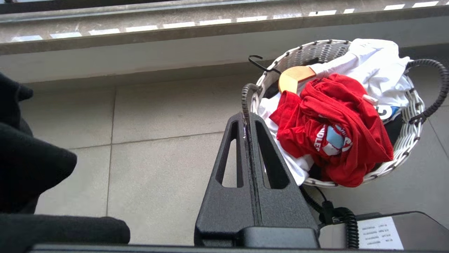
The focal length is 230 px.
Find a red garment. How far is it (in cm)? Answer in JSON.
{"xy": [329, 104], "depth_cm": 40.8}
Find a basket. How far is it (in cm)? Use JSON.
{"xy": [328, 49], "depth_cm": 57.9}
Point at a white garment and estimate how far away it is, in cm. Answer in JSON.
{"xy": [300, 164], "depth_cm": 45.2}
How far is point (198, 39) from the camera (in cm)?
70.8
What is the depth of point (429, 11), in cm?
70.6
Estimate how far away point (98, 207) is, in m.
0.759
